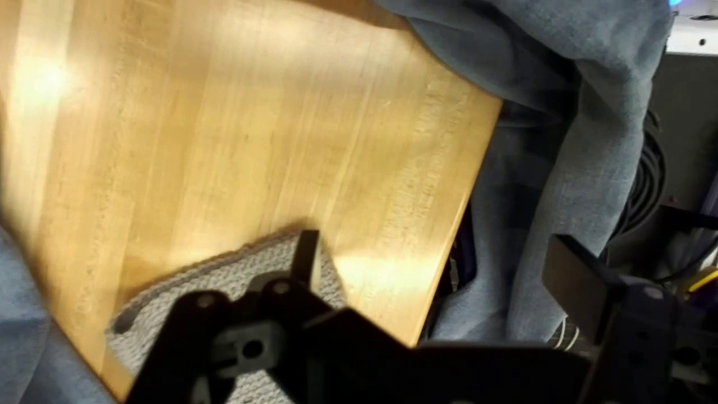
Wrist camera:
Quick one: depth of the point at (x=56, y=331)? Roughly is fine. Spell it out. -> Twenty-seven centimetres.
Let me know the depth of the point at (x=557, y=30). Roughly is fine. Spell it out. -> Twenty centimetres.
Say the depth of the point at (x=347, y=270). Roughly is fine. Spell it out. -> Twenty-eight centimetres.
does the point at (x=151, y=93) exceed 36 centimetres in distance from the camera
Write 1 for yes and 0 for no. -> 0
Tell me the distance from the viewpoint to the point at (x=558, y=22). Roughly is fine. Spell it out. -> Twenty centimetres.
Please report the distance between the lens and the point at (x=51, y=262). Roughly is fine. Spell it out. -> Twenty-six centimetres.
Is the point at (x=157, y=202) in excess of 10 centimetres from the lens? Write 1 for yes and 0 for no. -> 1
